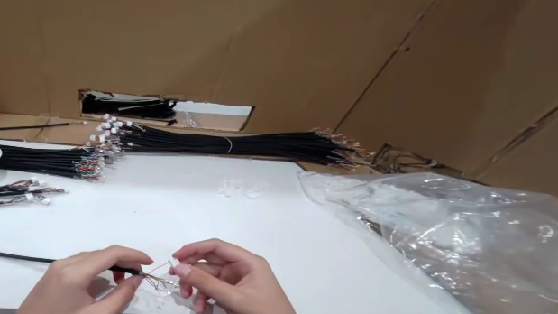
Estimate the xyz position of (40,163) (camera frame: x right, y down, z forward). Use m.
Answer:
(-0.339, -0.011, 0.355)

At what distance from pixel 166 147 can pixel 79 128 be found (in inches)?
8.02

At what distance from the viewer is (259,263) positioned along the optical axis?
0.758 ft

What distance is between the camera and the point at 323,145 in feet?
2.381

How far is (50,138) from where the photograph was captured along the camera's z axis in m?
0.468

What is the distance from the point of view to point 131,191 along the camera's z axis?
0.382 meters

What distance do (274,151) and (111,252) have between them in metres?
0.521

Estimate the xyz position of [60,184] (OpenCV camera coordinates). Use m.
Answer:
(-0.288, 0.031, 0.334)

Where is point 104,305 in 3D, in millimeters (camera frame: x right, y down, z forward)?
(-109, 133, 152)

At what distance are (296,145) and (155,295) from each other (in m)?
0.522

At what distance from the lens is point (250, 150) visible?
2.131 ft

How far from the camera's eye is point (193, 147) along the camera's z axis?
580mm

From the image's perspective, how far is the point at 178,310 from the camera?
0.214 metres

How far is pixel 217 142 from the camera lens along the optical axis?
1.991 ft

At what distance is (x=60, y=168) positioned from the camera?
36.5 centimetres
